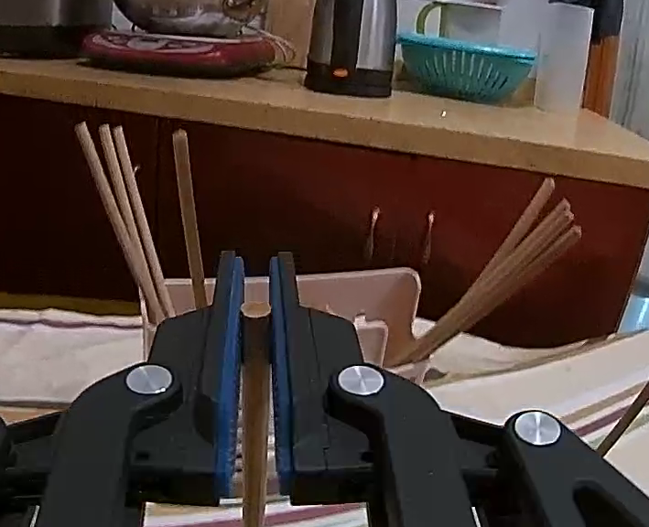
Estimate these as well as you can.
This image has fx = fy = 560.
### Of the spot at [8, 513] and the spot at [517, 195], is the latter farther from the camera?
yes

### I'd like to know which is nearer the camera: the spot at [469, 37] or the spot at [155, 73]. Use a full sentence.
Measured from the camera, the closer of the spot at [469, 37] and the spot at [155, 73] is the spot at [155, 73].

### distance from camera to the spot at [62, 37]? No need to be exact. Use a full sentence.
From where the picture was taken, the spot at [62, 37] is about 36 inches away.

### How far does the spot at [541, 18] lie from the point of view of this shot? No need to be exact. Use a full sentence.
The z-distance from the camera to the spot at [541, 18] is 44 inches.

### Tell me the distance from the viewpoint to the spot at [74, 240]. No need to be exact. Use a full sentence.
In camera coordinates, the spot at [74, 240] has a depth of 34 inches.

### Please estimate how far the spot at [469, 37] lies from the spot at [517, 195]. No need to be exact. Use a full sentence.
Going straight from the spot at [469, 37] to the spot at [517, 195] covers 17 inches.

### distance the spot at [541, 18] and the spot at [8, 513]
No need to be exact. Use a full sentence.
The distance from the spot at [541, 18] to the spot at [8, 513] is 52 inches.

